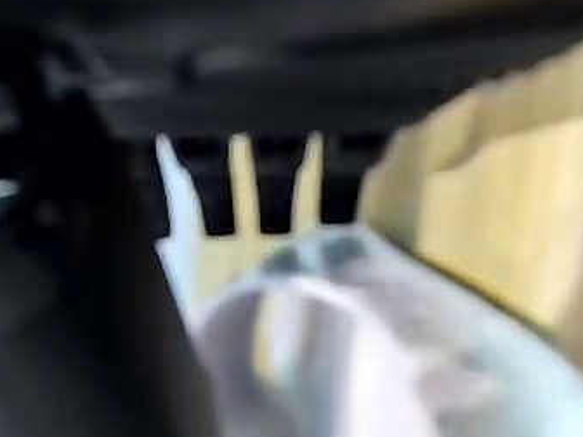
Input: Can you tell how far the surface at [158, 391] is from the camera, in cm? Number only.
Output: 6.9
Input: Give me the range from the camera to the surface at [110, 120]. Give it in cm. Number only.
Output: 6.8
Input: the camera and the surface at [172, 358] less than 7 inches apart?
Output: Yep.
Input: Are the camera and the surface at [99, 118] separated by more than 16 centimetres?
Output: Nope.
